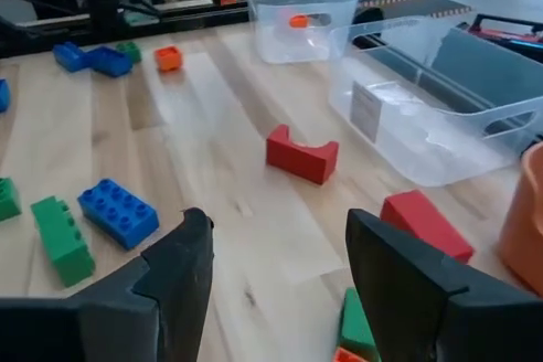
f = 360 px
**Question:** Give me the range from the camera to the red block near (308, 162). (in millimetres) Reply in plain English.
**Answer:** Roughly 319 millimeters from the viewpoint.

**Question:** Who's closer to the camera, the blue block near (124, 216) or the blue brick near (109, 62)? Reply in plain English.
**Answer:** The blue block is in front.

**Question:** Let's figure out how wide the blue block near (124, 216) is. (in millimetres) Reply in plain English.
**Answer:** I'd estimate 34 millimeters.

